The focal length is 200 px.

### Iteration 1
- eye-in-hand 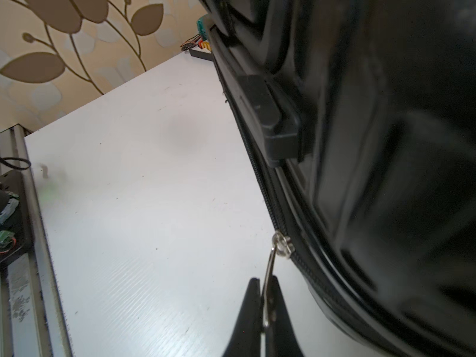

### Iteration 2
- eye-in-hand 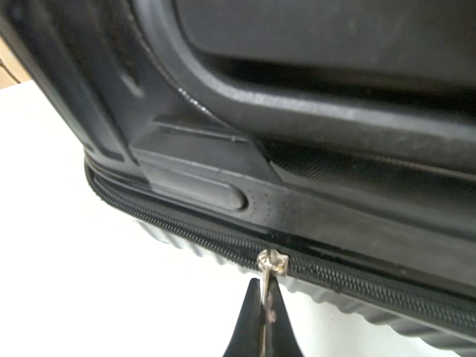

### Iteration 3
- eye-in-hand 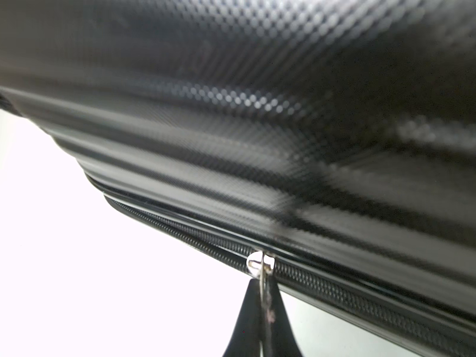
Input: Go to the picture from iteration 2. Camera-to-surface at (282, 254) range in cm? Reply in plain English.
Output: I'd estimate 9.5 cm.
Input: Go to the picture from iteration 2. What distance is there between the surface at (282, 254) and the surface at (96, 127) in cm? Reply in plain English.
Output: 9.2 cm
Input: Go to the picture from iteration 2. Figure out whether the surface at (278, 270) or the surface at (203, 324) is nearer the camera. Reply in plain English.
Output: The surface at (278, 270) is nearer.
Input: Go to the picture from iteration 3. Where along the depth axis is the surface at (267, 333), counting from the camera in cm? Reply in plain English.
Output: Estimated at 6.5 cm.
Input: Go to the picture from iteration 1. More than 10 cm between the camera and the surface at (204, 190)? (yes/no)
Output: yes
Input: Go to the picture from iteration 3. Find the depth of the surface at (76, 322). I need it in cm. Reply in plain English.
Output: Around 20.7 cm.
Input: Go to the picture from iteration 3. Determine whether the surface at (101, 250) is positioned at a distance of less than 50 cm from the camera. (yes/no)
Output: yes
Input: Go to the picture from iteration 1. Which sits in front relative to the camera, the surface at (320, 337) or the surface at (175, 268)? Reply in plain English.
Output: the surface at (320, 337)
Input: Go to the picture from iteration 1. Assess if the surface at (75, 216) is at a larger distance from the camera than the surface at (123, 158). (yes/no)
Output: no
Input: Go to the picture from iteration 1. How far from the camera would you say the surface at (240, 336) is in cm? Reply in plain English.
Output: Somewhere near 6.4 cm.
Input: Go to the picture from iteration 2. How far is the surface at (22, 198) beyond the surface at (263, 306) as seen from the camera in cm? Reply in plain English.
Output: 18.3 cm, approximately.
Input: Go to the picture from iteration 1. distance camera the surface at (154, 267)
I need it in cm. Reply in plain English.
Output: Somewhere near 23.2 cm.
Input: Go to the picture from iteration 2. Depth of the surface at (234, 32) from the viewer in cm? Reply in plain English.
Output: The camera is 4.8 cm from the surface at (234, 32).
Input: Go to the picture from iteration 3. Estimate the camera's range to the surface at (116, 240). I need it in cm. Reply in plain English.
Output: Its depth is about 24.6 cm.
